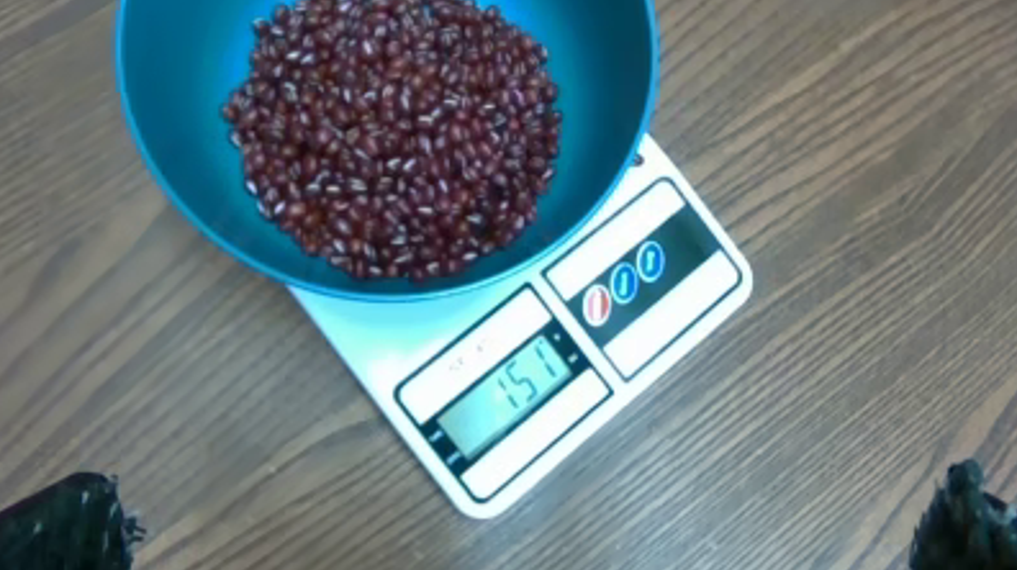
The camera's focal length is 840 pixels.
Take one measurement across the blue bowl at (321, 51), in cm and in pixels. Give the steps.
True size ≈ 16.7 cm
Opposite edges: (116, 51), (656, 51)
Size in pixels = 656 − 116 = 540 px
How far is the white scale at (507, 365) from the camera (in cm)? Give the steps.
True size ≈ 15.1 cm
Opposite edges: (382, 413), (685, 182)
Size in pixels = √((685 − 382)² + (413 − 182)²) = 381 px
Distance = focal length × true size ÷ size in pixels = 840 × 15.1 ÷ 381 = 33.3 cm
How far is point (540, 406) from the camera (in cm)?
32.3
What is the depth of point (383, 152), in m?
0.29
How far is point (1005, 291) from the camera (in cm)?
37.5
